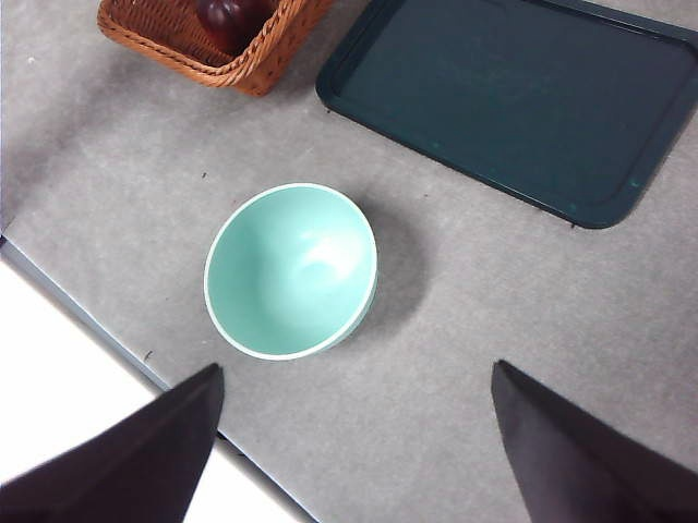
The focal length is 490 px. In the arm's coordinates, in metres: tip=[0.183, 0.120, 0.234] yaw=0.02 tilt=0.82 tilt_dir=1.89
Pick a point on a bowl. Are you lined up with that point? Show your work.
Bowl: at (291, 269)
Spot straight below the gripper: (459, 433)
Error right in the picture: about -0.116 m
Error up in the picture: about 0.117 m
Picture right, in the arm's axes = (cos(yaw), sin(yaw)) = (cos(0.02), sin(0.02)) = (1.000, 0.020)
Picture up, in the arm's axes = (-sin(yaw), cos(yaw)) = (-0.020, 1.000)
Move = error right * picture right + error up * picture up = -0.116 * (1.000, 0.020) + 0.117 * (-0.020, 1.000) = (-0.118, 0.115) m
New position = tip + move = (0.183, 0.120) + (-0.118, 0.115) = (0.065, 0.235) m
Length of the move = sqrt((-0.118)^2 + 0.115^2) = 0.165 m
Lined up (within 0.02 m)? 0.165 >= 0.02, so no
